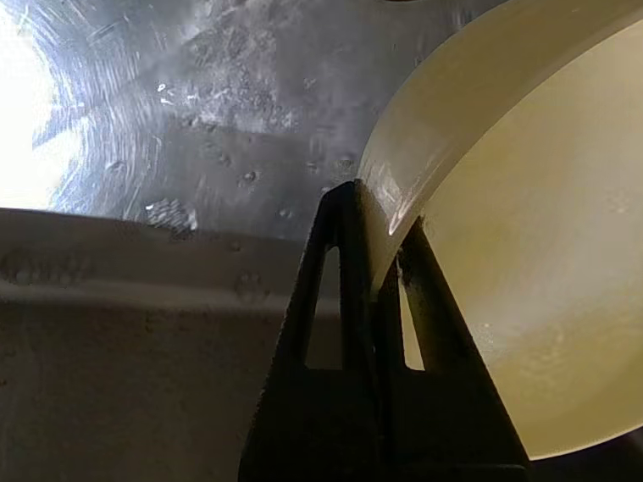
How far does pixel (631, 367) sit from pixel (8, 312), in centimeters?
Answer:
29.6 cm
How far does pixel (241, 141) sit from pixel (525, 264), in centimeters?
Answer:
19.7 cm
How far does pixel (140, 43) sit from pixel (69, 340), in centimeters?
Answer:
16.4 cm
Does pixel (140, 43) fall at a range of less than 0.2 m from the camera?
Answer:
no
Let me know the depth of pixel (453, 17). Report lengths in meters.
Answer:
0.335 m
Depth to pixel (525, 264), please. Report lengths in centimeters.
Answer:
17.4 cm
